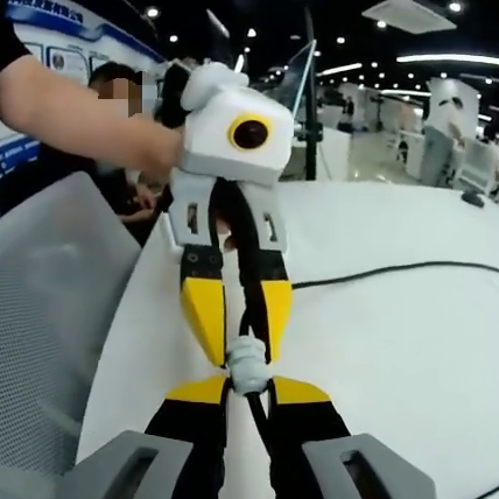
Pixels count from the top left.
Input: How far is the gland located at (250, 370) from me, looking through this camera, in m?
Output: Depth: 0.108 metres.
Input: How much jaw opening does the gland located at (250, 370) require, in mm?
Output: I'd put it at 19 millimetres.
